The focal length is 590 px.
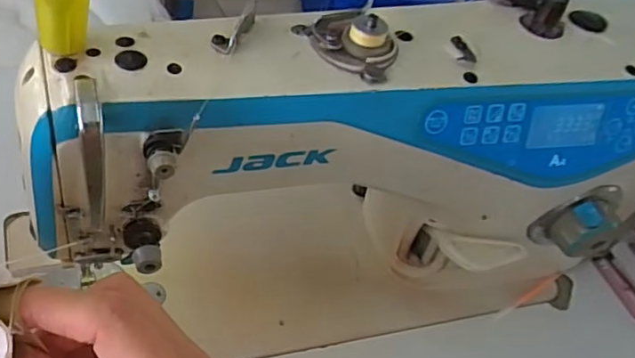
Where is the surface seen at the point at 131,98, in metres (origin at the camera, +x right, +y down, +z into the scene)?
(-0.098, -0.043, 0.299)

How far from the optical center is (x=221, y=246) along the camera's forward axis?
1.646 feet

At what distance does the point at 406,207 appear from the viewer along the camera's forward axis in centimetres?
48.1

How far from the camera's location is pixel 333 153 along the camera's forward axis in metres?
0.372

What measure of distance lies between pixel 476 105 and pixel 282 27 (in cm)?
12.4

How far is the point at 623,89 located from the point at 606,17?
0.062 meters

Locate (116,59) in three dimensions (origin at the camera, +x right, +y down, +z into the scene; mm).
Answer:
(-110, -66, 313)

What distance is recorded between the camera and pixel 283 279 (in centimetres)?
50.6

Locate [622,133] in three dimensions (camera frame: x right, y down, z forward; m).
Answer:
(0.188, -0.027, 0.430)

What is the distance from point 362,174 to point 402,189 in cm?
3.4

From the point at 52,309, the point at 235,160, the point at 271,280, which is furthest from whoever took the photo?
the point at 271,280

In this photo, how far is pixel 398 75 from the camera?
364mm

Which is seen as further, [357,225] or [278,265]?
[357,225]

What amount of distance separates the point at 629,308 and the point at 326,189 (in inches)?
10.88

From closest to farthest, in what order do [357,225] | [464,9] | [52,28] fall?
[52,28] < [464,9] < [357,225]

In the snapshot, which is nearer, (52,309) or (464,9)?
(52,309)

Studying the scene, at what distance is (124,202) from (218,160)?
62mm

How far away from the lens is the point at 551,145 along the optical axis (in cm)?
41.2

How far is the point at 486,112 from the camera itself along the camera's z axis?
385 mm

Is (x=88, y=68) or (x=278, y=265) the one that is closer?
(x=88, y=68)

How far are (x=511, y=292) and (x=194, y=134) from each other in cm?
34.8

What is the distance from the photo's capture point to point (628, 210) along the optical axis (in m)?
0.551

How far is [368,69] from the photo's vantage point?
0.357m
